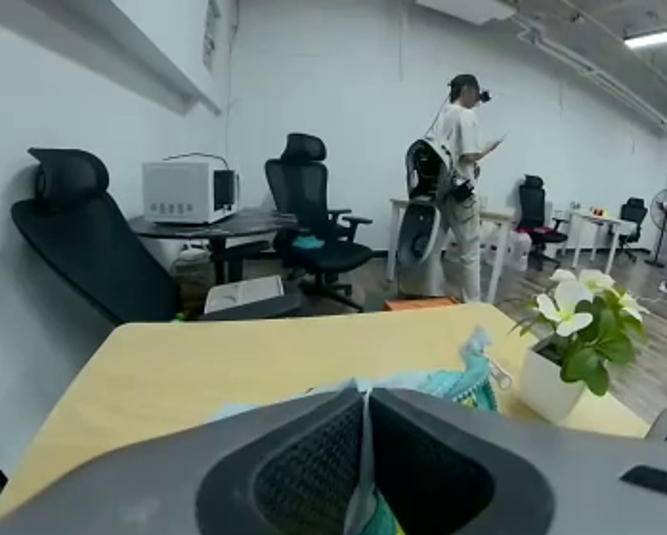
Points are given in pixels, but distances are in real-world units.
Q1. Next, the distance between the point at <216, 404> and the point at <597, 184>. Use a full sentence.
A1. The segment joining the point at <216, 404> and the point at <597, 184> has a length of 5.53 m.

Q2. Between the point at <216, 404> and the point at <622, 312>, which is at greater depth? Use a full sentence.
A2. Given the point at <216, 404> and the point at <622, 312>, the farther one from the lens is the point at <216, 404>.

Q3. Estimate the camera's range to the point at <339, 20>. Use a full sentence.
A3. The point at <339, 20> is at a depth of 2.29 m.

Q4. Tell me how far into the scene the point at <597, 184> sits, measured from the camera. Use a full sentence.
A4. The point at <597, 184> has a depth from the camera of 3.43 m.

